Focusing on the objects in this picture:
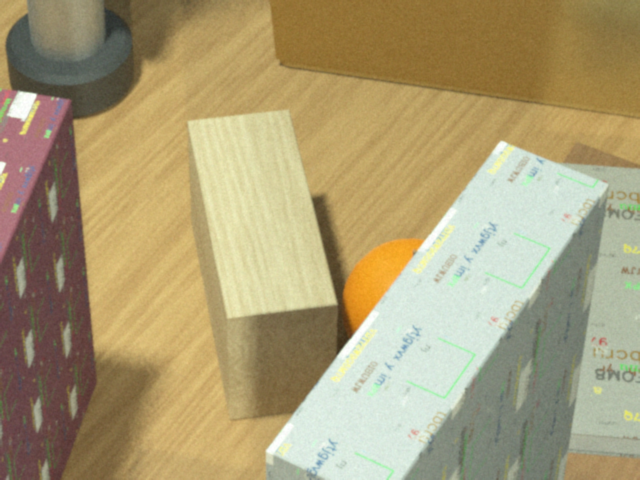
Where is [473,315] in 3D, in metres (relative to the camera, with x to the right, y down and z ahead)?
(0.062, 0.031, 0.905)

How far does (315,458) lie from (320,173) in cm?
54.1

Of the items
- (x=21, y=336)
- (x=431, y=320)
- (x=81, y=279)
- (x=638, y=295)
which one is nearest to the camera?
(x=431, y=320)

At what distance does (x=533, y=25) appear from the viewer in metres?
1.348

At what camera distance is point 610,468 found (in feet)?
4.014

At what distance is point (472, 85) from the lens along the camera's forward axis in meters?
1.422

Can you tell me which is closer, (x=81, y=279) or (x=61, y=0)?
(x=81, y=279)

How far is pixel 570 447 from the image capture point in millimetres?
1230

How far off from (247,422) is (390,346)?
0.363 meters

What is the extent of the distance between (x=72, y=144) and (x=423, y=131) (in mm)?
345

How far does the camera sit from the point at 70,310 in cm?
117.2

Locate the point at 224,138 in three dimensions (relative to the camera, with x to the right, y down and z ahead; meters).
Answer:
(-0.055, -0.058, 1.275)

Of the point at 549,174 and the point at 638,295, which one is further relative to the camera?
the point at 638,295

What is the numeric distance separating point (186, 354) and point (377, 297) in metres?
0.126

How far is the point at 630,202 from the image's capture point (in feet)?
4.397

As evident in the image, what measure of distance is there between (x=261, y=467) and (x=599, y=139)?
13.17 inches

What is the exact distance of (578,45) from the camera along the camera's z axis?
4.456 feet

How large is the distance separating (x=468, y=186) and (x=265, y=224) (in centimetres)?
28.9

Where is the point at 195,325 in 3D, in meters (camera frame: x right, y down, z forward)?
(-0.072, 0.050, 1.293)

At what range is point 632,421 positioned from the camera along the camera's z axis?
1224mm

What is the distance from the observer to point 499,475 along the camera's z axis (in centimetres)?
98.4

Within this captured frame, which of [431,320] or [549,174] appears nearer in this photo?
[431,320]

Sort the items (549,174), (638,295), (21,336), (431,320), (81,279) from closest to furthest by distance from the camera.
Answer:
(431,320) → (549,174) → (21,336) → (81,279) → (638,295)
